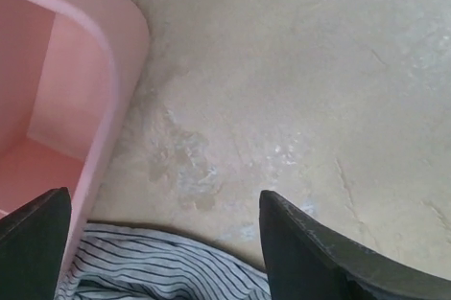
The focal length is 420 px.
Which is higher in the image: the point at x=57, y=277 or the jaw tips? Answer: the jaw tips
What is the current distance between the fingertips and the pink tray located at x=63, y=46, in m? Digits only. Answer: 0.130
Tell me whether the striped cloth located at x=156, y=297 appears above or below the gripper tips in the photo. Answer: below
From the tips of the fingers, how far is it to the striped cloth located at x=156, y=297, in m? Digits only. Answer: 0.187
